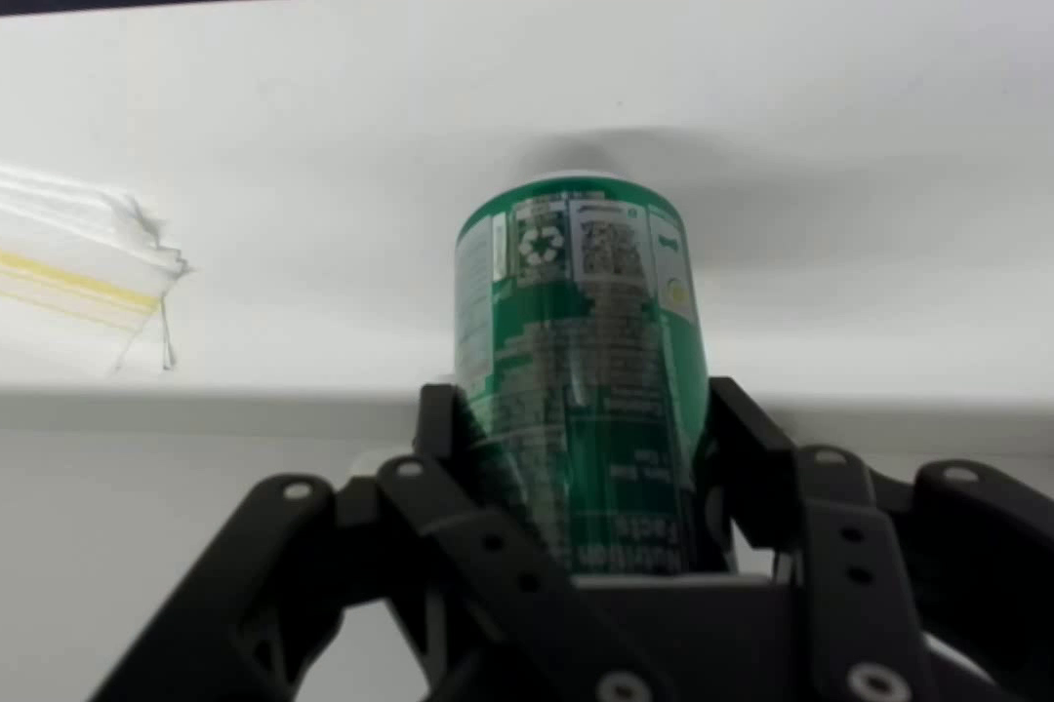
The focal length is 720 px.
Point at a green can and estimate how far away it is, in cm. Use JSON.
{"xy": [580, 347], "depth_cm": 14.0}
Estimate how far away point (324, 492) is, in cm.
11.6
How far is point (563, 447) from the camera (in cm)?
13.2
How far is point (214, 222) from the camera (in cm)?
24.4
